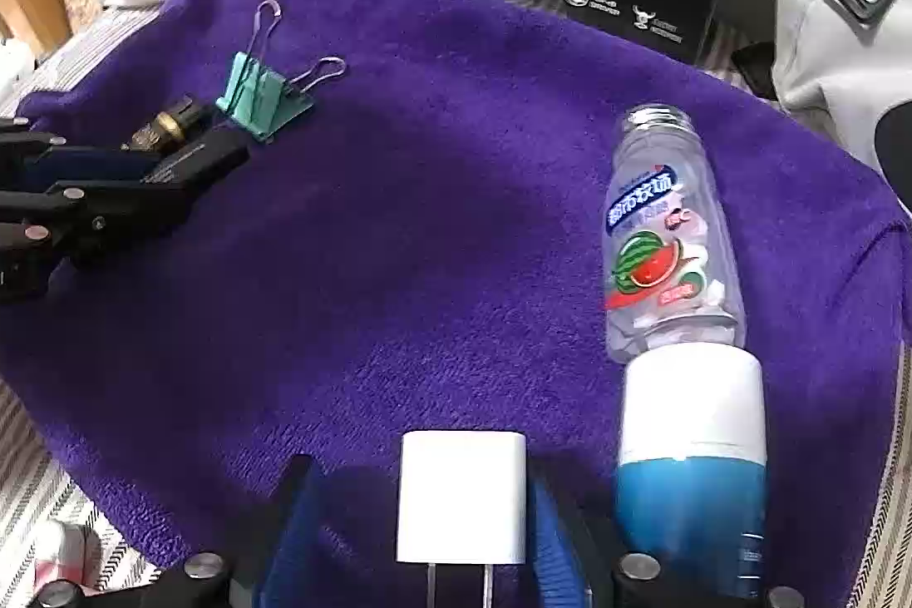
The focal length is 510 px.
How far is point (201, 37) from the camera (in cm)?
21.2
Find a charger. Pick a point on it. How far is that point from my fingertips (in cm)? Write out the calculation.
Where the fingertips would meet: pixel (426, 479), depth ≈ 12.9 cm
Charger: pixel (464, 479), depth ≈ 10.2 cm
Forward = object depth − fingertip depth = 10.2 − 12.9 = -2.7 cm
Right of the fingertips ≈ 0.7 cm
Down from the fingertips ≈ -0.8 cm
Distance = √(forward² + right² + down²) = √((-2.7)² + 0.7² + (-0.8)²) = 2.9 cm
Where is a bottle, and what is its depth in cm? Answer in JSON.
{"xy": [672, 280], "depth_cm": 11.2}
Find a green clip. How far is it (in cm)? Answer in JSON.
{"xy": [266, 104], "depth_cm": 17.9}
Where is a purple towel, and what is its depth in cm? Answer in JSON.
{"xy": [395, 269], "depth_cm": 15.5}
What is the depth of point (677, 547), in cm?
8.4
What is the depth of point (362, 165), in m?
0.175
